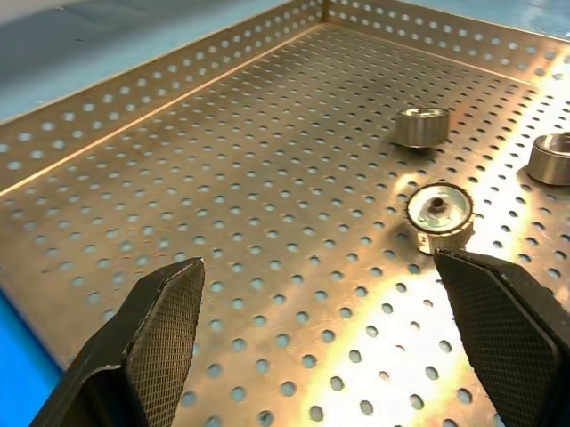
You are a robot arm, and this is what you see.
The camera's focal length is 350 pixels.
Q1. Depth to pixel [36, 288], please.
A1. 18.4 centimetres

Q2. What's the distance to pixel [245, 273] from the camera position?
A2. 19.5 centimetres

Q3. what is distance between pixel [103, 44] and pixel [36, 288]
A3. 27.6 centimetres

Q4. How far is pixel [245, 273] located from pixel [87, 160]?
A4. 15.0 centimetres

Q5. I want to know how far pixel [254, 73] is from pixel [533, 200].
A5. 24.7 centimetres

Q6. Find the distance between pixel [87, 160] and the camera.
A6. 25.0 centimetres

